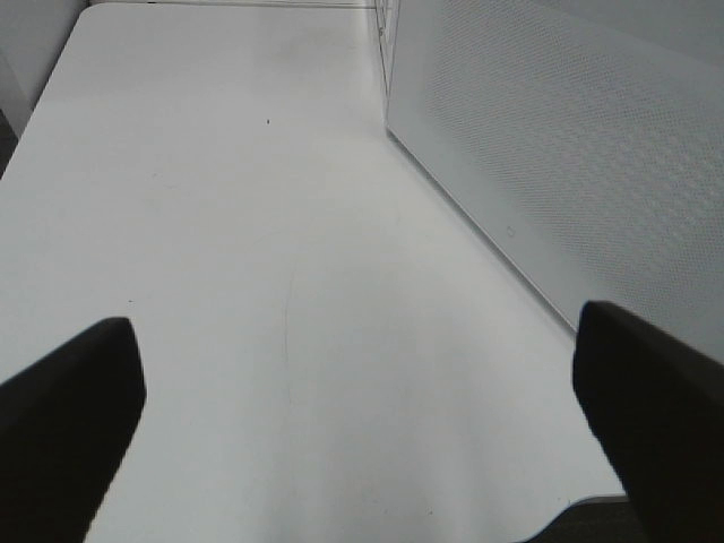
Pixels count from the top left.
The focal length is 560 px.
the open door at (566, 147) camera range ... 34.4 centimetres
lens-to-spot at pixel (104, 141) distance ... 52.5 centimetres
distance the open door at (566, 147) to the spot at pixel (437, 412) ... 19.1 centimetres
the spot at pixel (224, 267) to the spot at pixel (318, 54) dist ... 30.3 centimetres
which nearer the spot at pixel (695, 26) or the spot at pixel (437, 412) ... the spot at pixel (695, 26)
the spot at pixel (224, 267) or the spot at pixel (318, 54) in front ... the spot at pixel (224, 267)
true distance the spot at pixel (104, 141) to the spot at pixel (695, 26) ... 47.5 centimetres
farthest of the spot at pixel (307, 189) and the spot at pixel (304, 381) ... the spot at pixel (307, 189)
